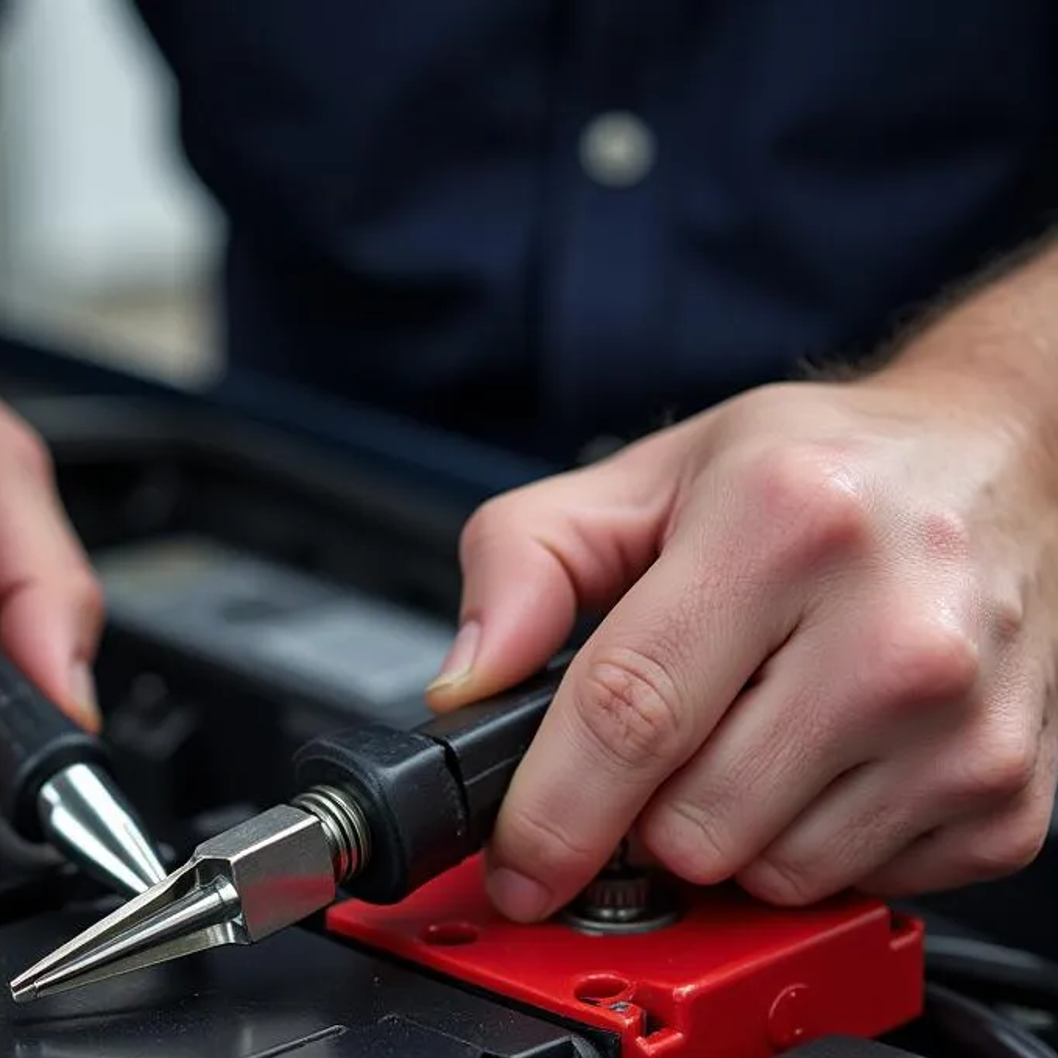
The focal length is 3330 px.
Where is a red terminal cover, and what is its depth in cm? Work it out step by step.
Position in the image: (672, 973)
Edges: (327, 924), (921, 996)
Size in pixels = √((921 − 327)² + (996 − 924)²) = 598 px
Real size ≈ 10.7 cm
Depth = focal length × real size ÷ size in pixels = 3330 × 10.7 ÷ 598 = 59.6 cm
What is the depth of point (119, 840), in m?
0.629
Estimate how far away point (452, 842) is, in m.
0.605
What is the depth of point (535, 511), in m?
0.650
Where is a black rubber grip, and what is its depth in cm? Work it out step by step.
Position in the image: (429, 784)
Edges: (345, 882), (566, 663)
Size in pixels = √((566 − 345)² + (882 − 663)²) = 311 px
Real size ≈ 5.6 cm
Depth = focal length × real size ÷ size in pixels = 3330 × 5.6 ÷ 311 = 60.0 cm
